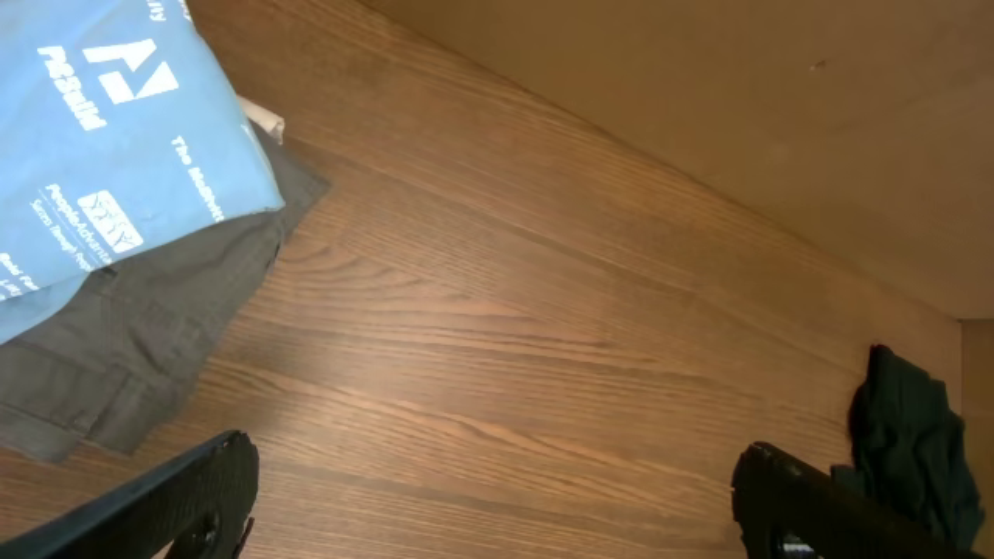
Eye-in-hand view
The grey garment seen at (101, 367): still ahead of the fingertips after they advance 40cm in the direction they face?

No.

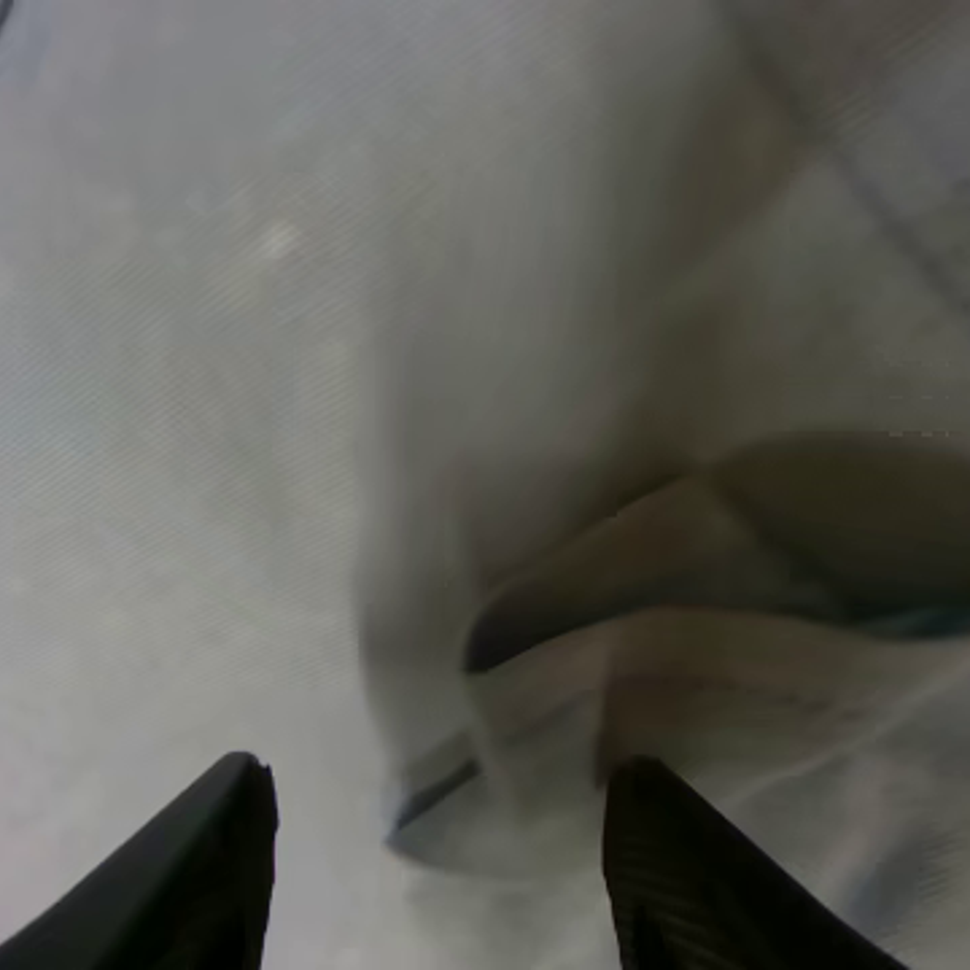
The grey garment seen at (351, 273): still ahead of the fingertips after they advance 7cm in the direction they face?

No.

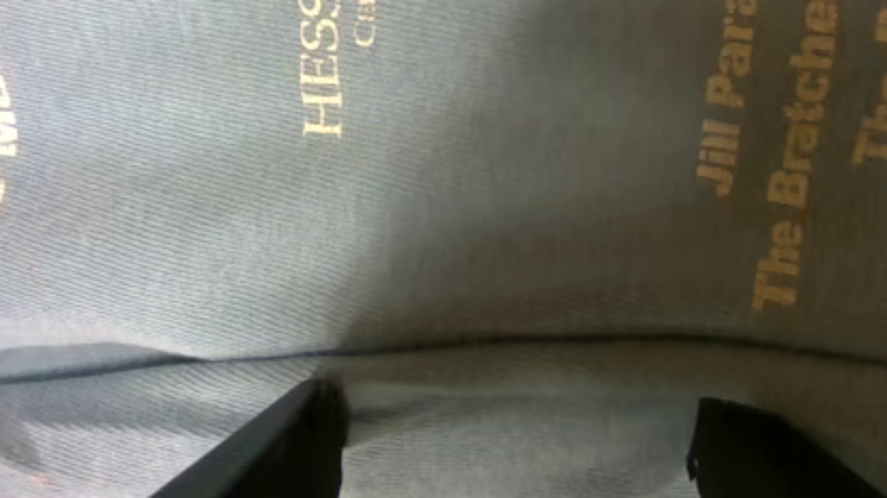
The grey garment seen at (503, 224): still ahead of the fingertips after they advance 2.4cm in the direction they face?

No.

